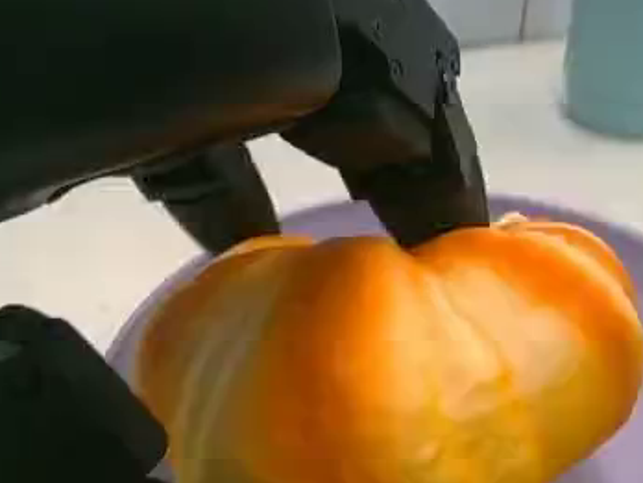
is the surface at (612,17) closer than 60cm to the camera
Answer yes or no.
yes

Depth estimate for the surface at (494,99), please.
41.1cm

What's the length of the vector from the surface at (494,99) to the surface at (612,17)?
10.0cm

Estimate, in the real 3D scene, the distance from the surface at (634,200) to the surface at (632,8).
8.1cm

